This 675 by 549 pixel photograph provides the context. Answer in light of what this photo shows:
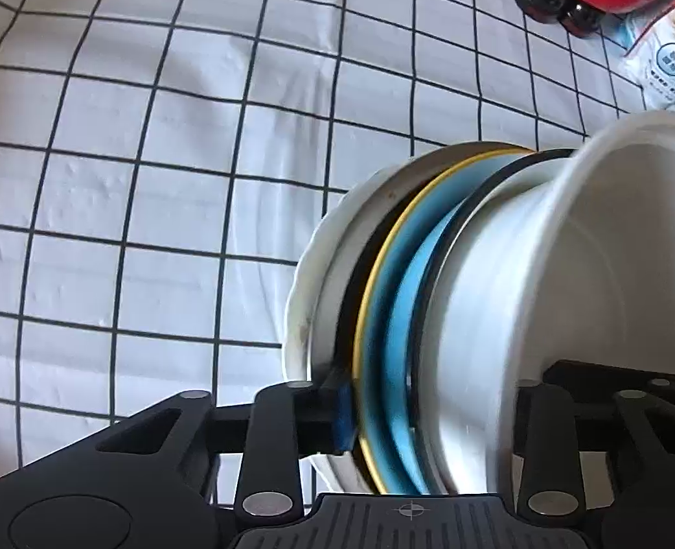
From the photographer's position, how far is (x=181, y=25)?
228mm

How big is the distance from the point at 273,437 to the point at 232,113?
19.1cm

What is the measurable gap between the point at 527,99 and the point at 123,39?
260 mm

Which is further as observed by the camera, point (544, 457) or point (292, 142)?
point (292, 142)

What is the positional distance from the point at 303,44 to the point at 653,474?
0.853 ft

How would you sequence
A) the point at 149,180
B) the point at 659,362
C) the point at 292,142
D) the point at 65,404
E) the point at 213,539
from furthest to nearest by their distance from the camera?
the point at 292,142 → the point at 149,180 → the point at 65,404 → the point at 659,362 → the point at 213,539

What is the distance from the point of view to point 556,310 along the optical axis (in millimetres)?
153

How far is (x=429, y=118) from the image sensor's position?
271 mm

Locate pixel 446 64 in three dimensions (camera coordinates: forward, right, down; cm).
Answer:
(28.2, 6.6, -13.3)

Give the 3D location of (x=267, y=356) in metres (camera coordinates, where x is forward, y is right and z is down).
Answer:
(0.223, -0.033, 0.038)

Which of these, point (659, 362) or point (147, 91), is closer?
point (659, 362)

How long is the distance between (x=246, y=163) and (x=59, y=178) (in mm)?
95

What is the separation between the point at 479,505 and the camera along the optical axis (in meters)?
0.061

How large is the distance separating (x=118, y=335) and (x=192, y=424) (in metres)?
0.139

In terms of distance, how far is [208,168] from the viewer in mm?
226

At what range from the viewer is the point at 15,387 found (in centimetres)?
18.3

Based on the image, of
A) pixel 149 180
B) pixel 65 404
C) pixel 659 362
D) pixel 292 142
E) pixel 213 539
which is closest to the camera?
pixel 213 539

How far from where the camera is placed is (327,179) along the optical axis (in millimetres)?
245

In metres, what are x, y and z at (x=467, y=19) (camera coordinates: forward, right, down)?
(0.294, 0.085, -0.177)

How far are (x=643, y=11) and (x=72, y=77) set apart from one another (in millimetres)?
417

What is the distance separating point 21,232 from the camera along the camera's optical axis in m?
0.192

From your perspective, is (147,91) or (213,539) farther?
(147,91)

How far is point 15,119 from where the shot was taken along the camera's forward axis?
0.195 meters
